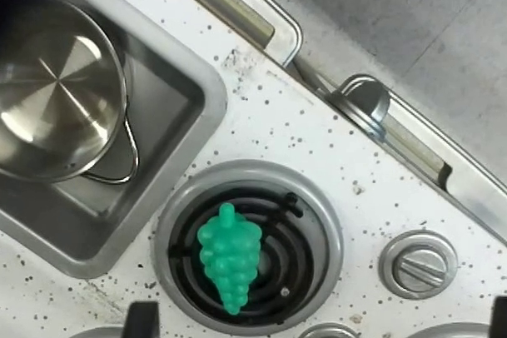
**Vertically in the image, from the burner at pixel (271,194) to the silver pot at pixel (38,117): up or down?**
Up

**To bring the burner to the silver pot at pixel (38,117), should the robot move it toward the left or the right side of the image?**
Left

**So the gripper opens to 5 cm. Is the burner too wide for it?**
Yes

